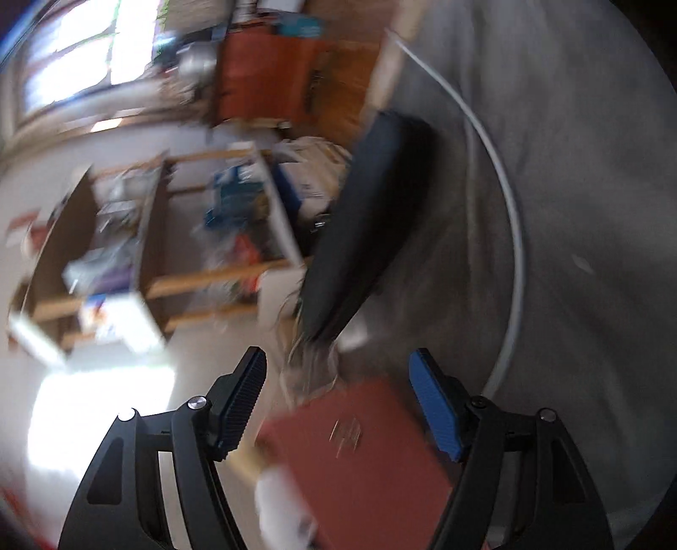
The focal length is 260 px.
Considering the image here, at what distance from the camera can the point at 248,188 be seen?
637 millimetres

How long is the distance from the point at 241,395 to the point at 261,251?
19.53 inches

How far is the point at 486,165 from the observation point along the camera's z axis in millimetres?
115

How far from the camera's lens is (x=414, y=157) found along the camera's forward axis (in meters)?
0.151

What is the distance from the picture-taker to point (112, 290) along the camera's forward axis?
1.191 ft

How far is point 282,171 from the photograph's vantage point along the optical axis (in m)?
0.701

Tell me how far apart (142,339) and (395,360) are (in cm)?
53.1

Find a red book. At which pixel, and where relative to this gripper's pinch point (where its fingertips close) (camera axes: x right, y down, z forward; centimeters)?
(360, 456), offset (2.1, 11.8, 6.0)

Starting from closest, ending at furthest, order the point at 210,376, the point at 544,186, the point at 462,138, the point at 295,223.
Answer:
the point at 544,186 < the point at 462,138 < the point at 210,376 < the point at 295,223

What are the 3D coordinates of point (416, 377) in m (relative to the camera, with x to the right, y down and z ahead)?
(0.033, 0.040, 0.097)

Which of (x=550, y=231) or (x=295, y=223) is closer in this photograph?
(x=550, y=231)

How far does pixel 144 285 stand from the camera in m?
0.393

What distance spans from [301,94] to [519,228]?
1184 millimetres

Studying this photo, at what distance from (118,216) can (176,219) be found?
0.205 m

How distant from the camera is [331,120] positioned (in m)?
0.891

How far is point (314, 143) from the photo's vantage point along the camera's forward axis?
87.8 cm

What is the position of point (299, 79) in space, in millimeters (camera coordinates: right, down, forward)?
(-154, -869, 872)

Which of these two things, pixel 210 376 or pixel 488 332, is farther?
pixel 210 376
